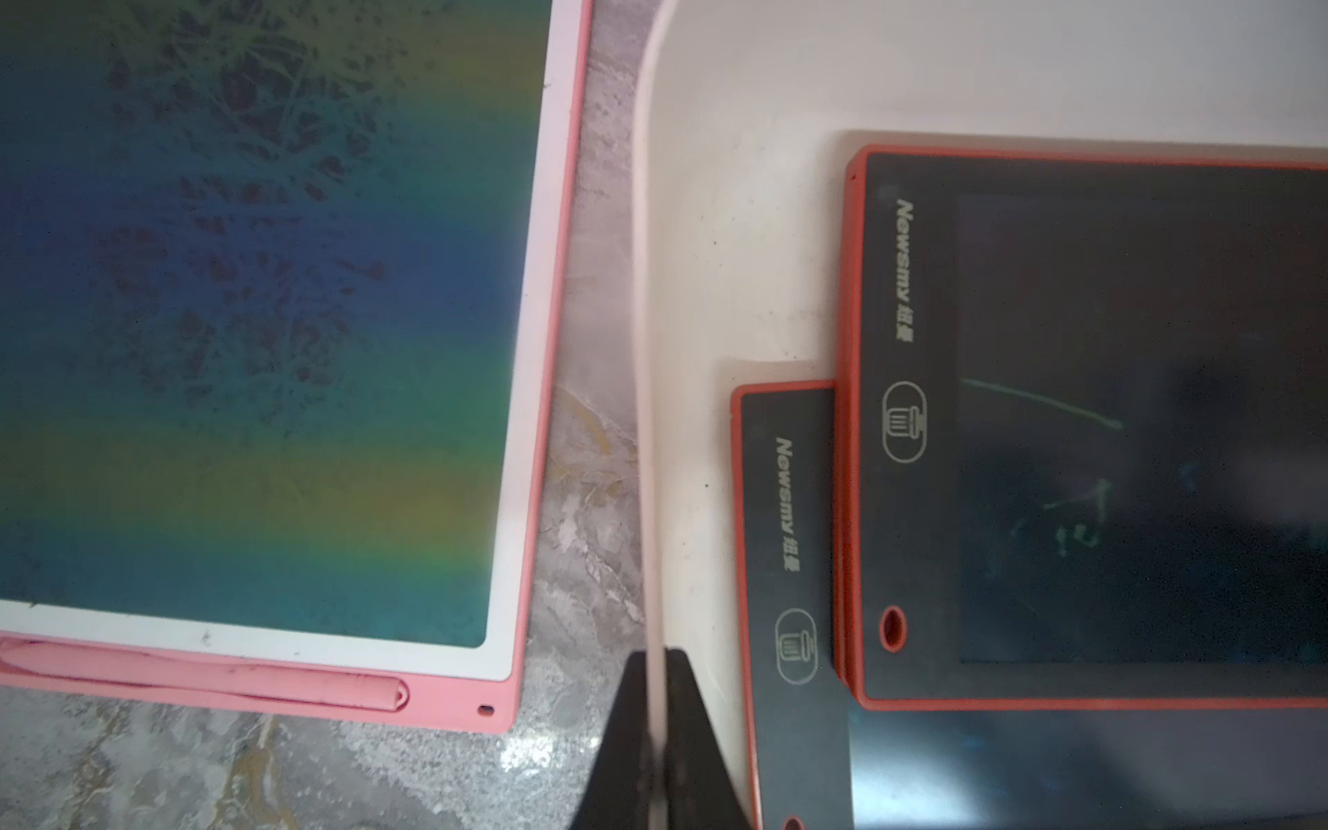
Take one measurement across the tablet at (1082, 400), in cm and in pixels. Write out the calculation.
Physical span ≈ 14.7 cm
Edges: (1082, 158), (1082, 707)
Apparent span = 707 − 158 = 549 px
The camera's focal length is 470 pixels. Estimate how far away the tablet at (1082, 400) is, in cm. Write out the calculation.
Distance from the camera = focal length × physical span ÷ apparent span = 470 × 14.7 ÷ 549 = 12.6 cm
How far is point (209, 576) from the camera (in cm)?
13.9
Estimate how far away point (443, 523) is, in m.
0.141
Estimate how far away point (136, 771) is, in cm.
14.4
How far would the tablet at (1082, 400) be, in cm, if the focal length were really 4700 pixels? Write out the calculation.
Distance from the camera = focal length × physical span ÷ apparent span = 4700 × 14.7 ÷ 549 = 125.8 cm
